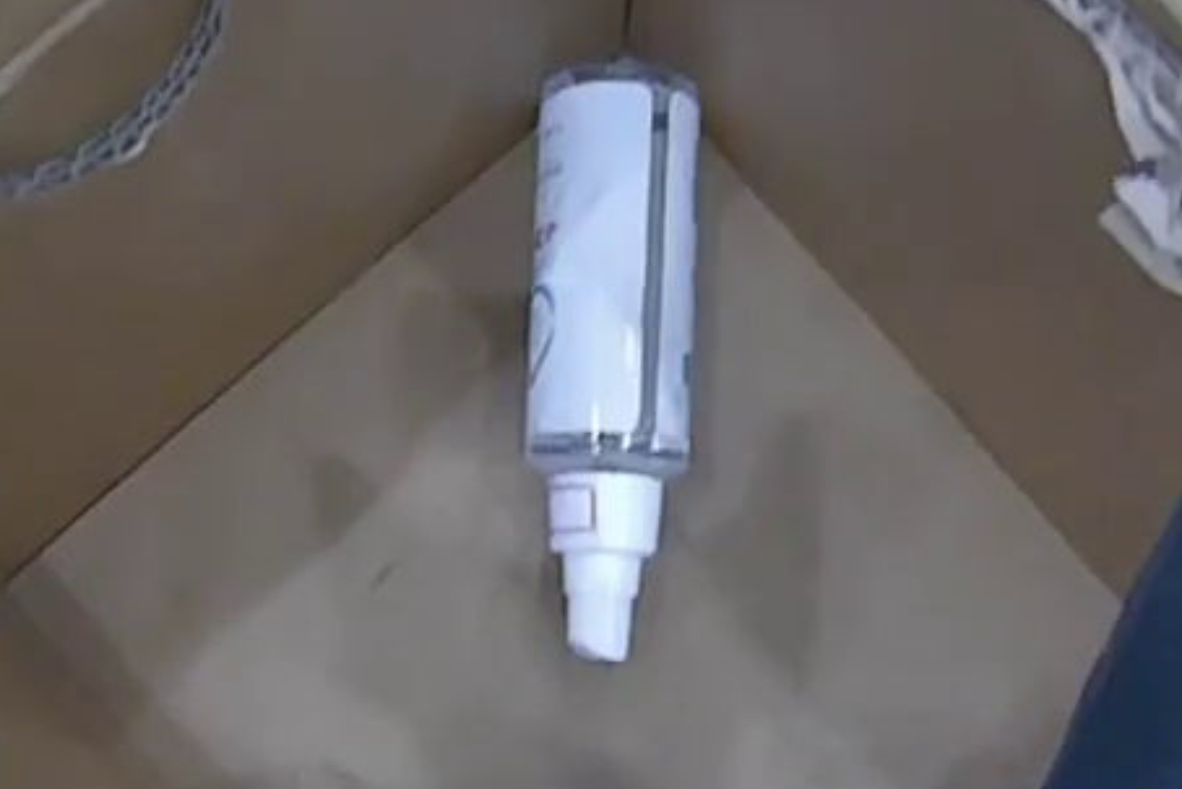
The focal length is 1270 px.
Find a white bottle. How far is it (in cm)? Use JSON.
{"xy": [610, 334], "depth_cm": 27.5}
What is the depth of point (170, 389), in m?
0.30
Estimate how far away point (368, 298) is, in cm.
33.1
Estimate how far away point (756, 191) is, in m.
0.33
